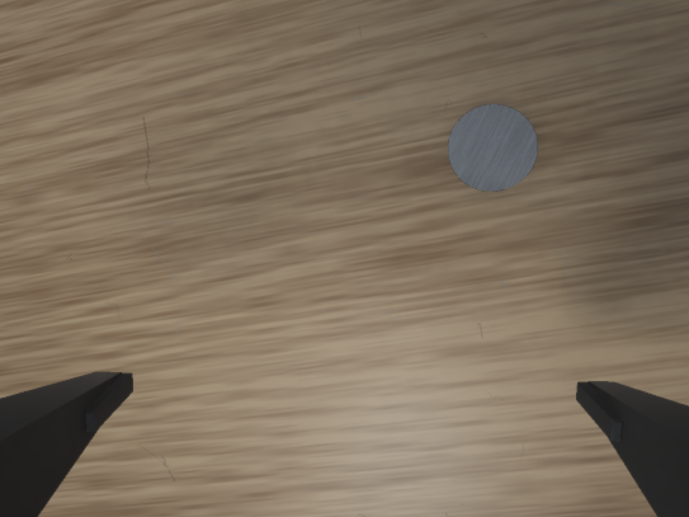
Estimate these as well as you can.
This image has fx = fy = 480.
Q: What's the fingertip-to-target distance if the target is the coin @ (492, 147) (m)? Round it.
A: 0.07m
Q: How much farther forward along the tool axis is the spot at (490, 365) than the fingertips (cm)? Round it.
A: 3cm
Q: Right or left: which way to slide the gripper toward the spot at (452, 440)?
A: right
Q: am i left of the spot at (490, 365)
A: yes
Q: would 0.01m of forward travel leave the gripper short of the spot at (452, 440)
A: yes
